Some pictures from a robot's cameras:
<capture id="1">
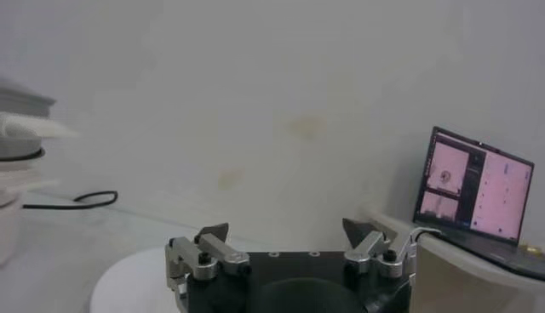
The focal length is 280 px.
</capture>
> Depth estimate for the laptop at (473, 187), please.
75.8 cm
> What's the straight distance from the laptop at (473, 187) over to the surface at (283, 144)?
53.0 cm
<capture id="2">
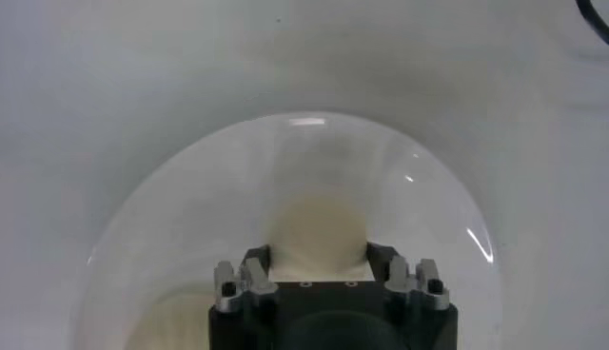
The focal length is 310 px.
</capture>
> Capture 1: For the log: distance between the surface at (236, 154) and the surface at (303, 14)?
39.9 cm
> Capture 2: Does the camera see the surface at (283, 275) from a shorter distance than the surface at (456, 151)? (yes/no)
Yes
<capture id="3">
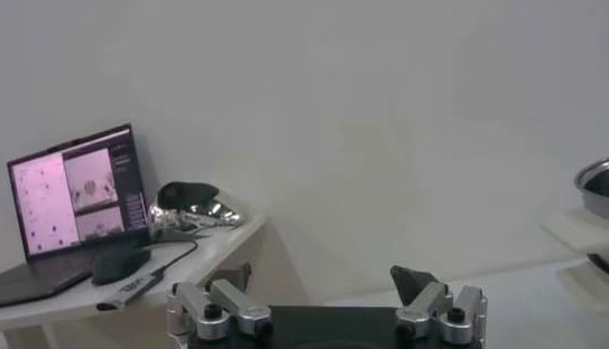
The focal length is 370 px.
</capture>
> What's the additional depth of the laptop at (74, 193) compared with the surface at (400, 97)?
14.3 cm
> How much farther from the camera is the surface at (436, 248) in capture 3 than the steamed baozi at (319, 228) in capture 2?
48.8 cm
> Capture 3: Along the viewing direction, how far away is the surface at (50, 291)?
55.4 cm
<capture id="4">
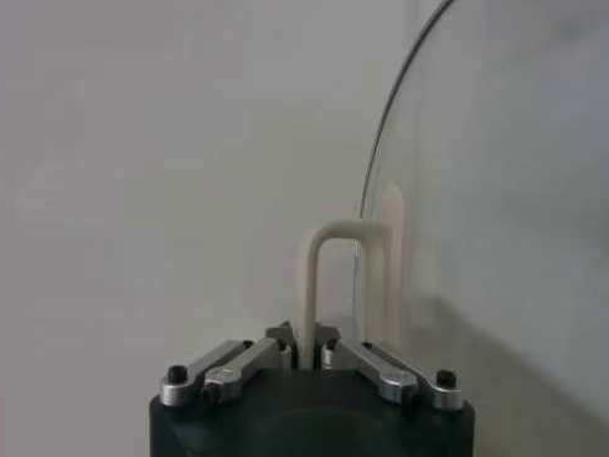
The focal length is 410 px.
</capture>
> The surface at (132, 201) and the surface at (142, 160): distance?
6.0 cm
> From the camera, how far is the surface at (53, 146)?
54.6 cm
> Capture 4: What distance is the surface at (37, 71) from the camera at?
53.1 cm
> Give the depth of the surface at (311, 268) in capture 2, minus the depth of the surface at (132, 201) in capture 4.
-34.1 cm
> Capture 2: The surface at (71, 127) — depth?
20.5 cm
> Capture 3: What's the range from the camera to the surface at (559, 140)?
64.5 cm
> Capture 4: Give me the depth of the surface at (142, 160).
56.2 cm
